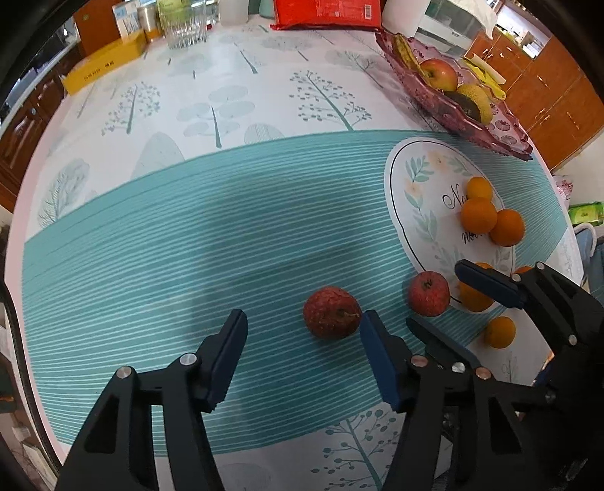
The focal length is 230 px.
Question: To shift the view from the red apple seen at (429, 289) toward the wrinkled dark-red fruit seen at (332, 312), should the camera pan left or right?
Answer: Left

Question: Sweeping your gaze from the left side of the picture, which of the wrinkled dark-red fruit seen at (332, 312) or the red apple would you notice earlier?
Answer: The wrinkled dark-red fruit

